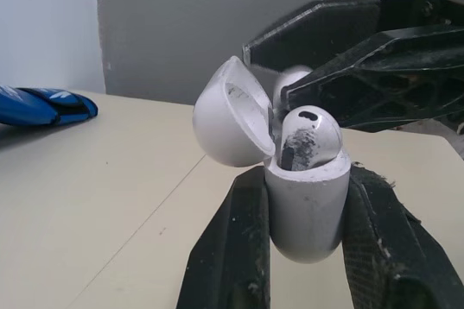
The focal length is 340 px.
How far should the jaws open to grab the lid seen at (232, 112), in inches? 0.8
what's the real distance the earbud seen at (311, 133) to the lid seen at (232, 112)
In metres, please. 0.018
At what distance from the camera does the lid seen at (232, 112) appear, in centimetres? 7.5
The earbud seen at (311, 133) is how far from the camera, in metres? 0.074
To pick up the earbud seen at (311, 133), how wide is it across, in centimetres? 1.3
